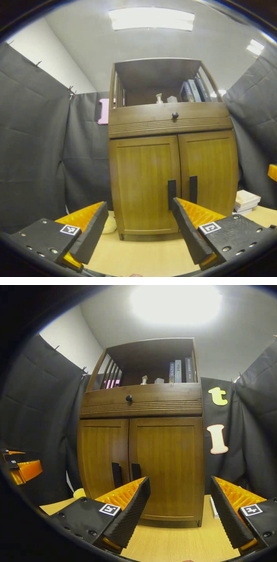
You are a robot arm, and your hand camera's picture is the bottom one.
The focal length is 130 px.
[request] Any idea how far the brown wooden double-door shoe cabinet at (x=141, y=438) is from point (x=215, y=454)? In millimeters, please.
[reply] Approximately 883mm.
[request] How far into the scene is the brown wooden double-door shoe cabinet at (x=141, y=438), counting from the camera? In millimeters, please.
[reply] It's 454mm away.
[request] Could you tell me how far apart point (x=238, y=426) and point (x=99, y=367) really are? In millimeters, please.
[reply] approx 1332mm
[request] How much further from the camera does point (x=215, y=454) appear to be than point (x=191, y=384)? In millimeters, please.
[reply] Roughly 506mm.
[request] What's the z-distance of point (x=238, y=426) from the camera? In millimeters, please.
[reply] Roughly 931mm.
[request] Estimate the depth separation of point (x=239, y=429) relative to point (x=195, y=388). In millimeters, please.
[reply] 477mm more distance.
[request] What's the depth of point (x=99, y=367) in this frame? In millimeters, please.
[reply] Maybe 681mm.
